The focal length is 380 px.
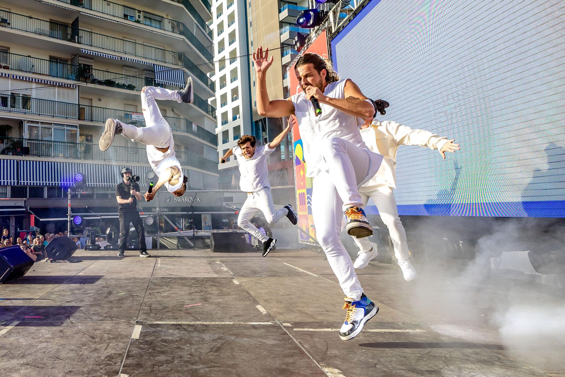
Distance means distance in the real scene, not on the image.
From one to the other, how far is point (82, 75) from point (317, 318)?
2600cm

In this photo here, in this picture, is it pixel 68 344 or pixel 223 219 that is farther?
pixel 223 219

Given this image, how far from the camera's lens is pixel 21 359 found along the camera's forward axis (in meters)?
2.48

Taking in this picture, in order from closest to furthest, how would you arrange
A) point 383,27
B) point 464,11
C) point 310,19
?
point 464,11
point 383,27
point 310,19

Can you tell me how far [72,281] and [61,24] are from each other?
2470 cm

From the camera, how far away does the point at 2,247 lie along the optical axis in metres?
6.00

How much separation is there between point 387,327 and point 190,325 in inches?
69.1

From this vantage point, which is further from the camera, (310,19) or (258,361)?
(310,19)

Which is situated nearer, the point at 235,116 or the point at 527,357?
the point at 527,357

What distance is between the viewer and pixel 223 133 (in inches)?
1860

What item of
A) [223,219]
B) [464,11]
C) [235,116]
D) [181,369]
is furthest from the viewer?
[235,116]

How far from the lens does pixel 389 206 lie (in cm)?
417

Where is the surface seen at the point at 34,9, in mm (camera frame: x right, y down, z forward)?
(-15350, -11056, 23578)

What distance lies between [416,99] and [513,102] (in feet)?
6.06

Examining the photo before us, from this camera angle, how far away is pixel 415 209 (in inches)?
246

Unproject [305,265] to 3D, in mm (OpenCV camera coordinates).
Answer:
(488, 1624, 8078)

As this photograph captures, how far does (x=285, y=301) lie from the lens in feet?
14.3

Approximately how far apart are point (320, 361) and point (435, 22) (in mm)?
5176

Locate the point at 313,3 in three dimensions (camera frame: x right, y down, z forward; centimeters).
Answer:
(86, -508, 1048)

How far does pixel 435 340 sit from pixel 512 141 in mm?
2699

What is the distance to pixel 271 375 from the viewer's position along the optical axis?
7.58ft

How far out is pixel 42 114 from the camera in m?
23.0

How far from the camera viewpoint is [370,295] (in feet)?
16.1
